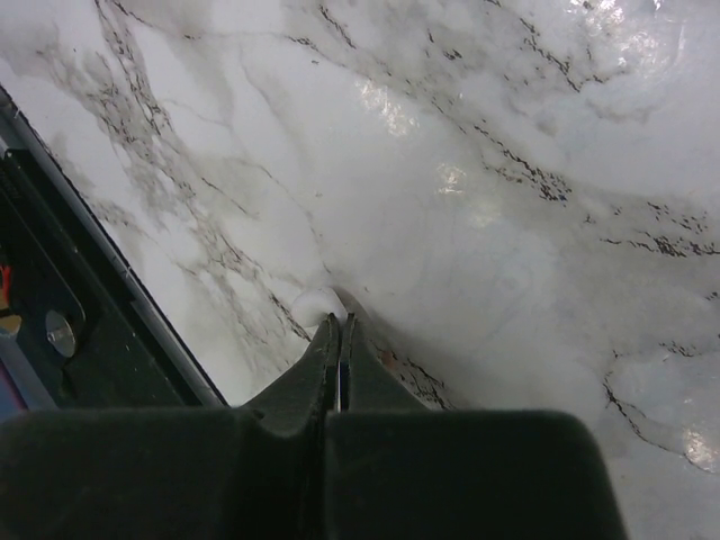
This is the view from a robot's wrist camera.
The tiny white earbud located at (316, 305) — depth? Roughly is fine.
The camera is 16 cm from the tiny white earbud located at (316, 305).

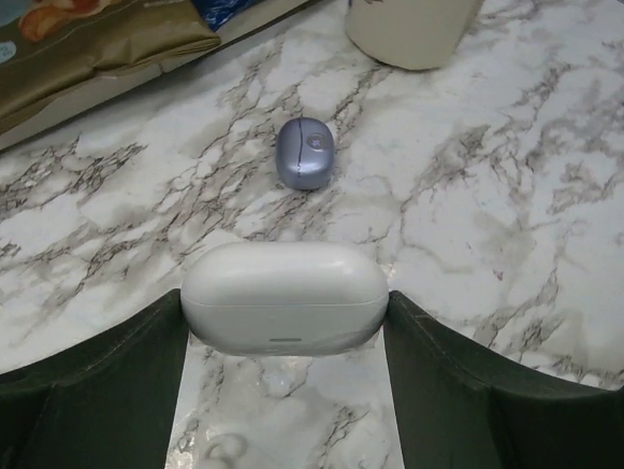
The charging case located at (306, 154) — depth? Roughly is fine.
The camera is 33 cm from the charging case located at (306, 154).

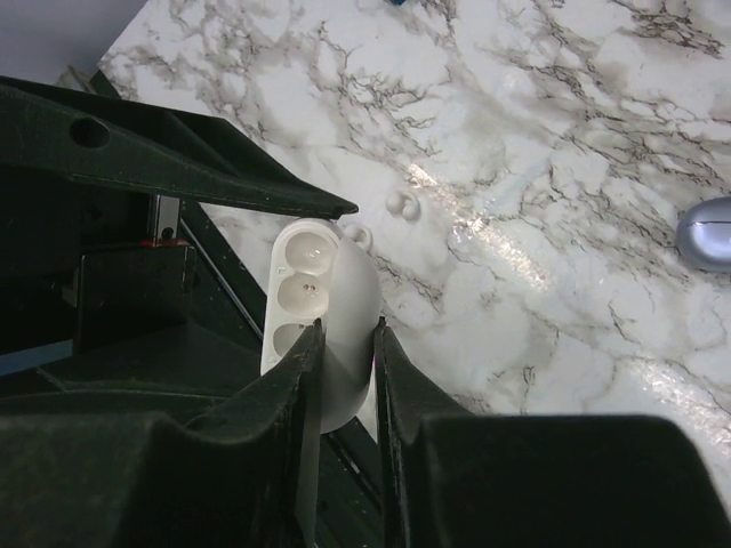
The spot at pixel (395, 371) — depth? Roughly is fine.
The camera is 10 cm from the spot at pixel (395, 371).

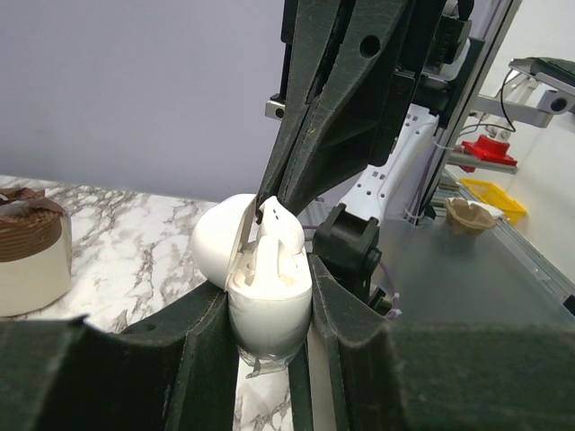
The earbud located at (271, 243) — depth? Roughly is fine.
The camera is 11 cm from the earbud located at (271, 243).

